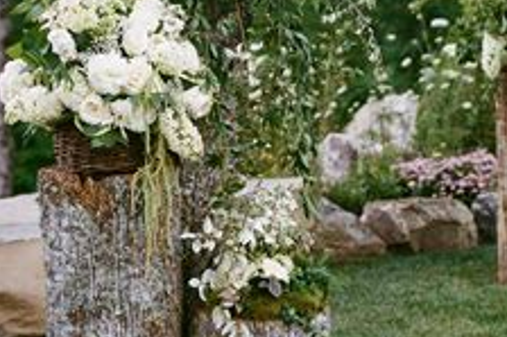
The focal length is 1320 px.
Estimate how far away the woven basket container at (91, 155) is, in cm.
414.5
